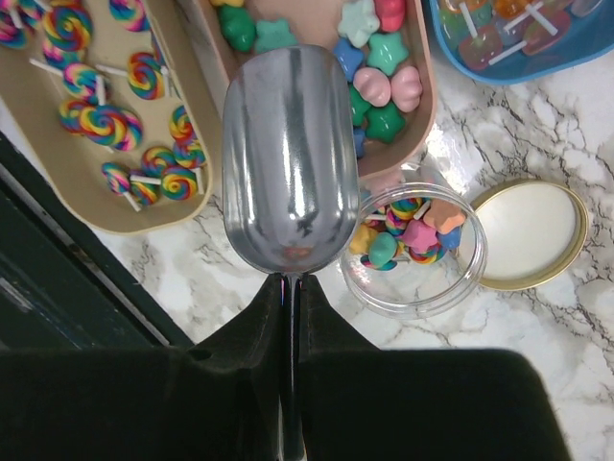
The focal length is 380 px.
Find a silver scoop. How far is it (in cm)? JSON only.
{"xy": [289, 163], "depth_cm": 12.5}
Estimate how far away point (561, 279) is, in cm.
28.3
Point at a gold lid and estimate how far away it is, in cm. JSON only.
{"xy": [530, 235], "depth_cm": 26.6}
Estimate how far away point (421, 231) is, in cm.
23.4
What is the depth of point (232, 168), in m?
0.130
